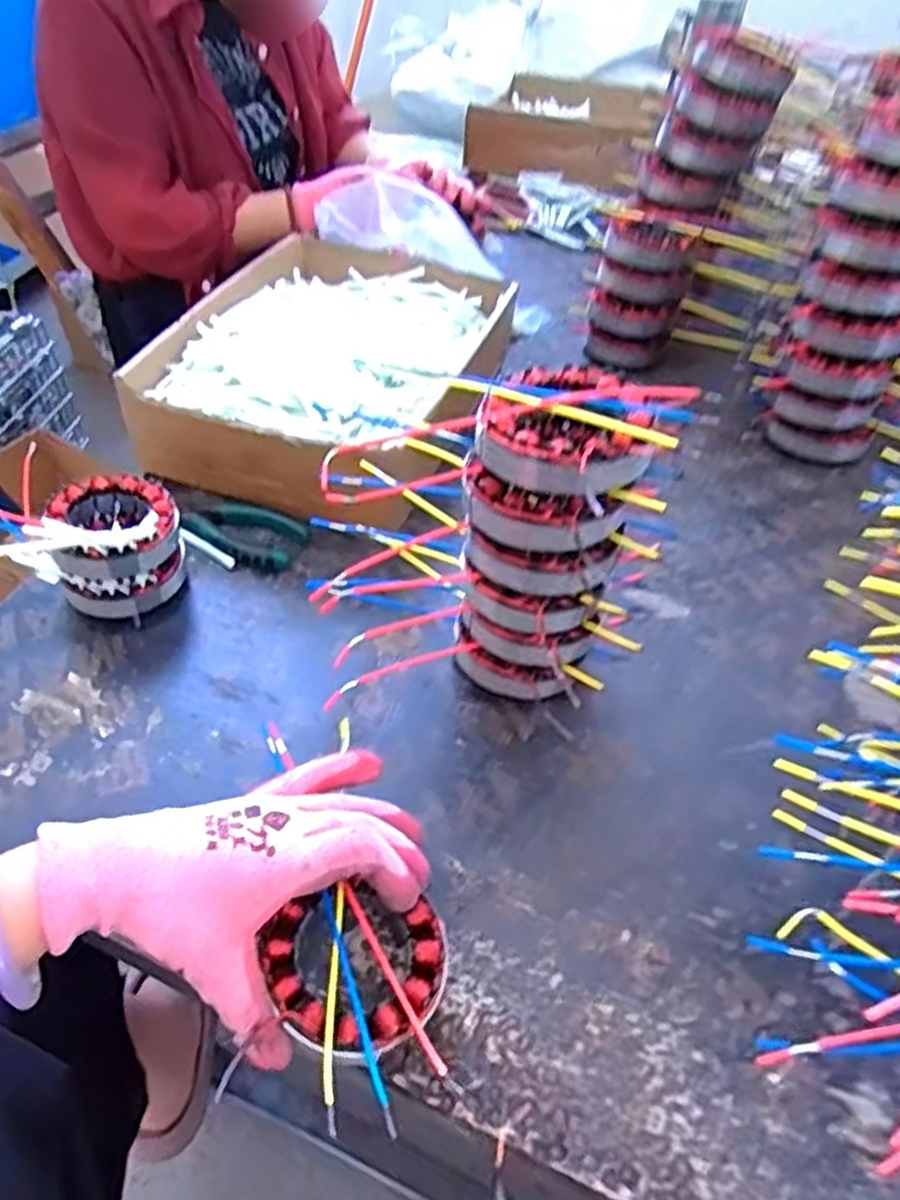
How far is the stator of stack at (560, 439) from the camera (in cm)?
38.7
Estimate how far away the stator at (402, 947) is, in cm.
35.5
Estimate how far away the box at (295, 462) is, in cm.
68.6
